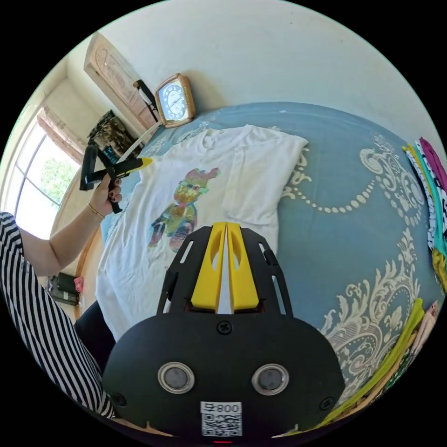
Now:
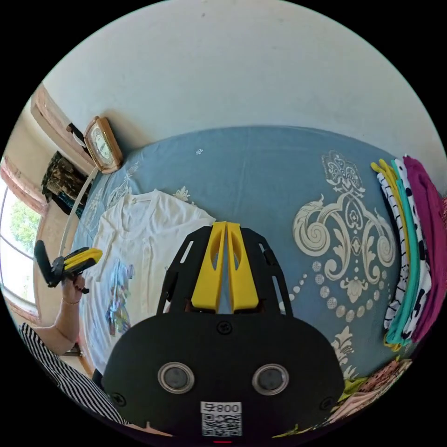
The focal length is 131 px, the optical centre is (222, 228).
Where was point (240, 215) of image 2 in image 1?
[324, 143]
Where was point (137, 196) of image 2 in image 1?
[223, 129]
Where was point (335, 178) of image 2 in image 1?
[379, 144]
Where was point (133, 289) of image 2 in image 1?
[214, 188]
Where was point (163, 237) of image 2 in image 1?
[261, 146]
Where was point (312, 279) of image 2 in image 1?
[377, 184]
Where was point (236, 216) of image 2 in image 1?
[322, 143]
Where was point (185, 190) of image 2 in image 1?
[276, 127]
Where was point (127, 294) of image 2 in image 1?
[202, 192]
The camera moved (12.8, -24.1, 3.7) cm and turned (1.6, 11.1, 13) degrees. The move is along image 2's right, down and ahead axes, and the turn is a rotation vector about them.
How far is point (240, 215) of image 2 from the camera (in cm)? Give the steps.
In image 1: (324, 143)
Lens distortion: too large to triangulate
Estimated depth ≈ 25.2 cm
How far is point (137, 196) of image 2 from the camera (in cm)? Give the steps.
In image 1: (223, 129)
Lens distortion: too large to triangulate
Estimated depth ≈ 38.1 cm
